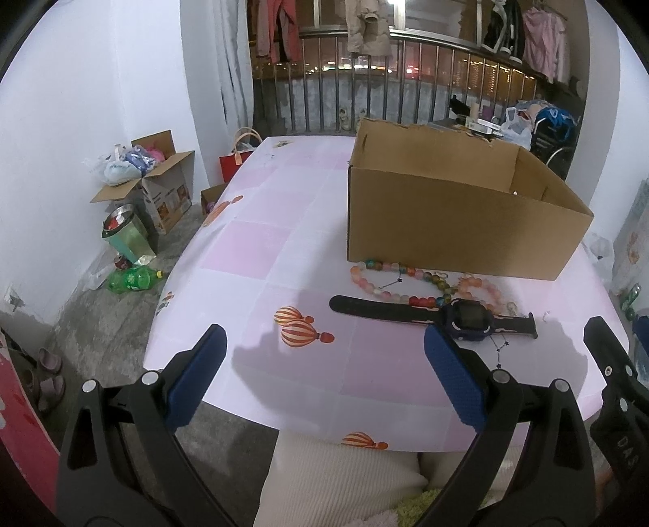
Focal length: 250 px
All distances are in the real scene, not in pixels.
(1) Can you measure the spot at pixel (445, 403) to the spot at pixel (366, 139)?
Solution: 385 millimetres.
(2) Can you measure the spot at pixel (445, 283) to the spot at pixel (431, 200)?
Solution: 95 millimetres.
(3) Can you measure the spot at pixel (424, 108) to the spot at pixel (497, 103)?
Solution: 766 millimetres.
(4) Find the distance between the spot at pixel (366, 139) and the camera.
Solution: 377 millimetres.
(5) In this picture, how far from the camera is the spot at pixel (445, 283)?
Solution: 246 millimetres.
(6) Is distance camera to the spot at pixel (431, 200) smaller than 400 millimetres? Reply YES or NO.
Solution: YES.
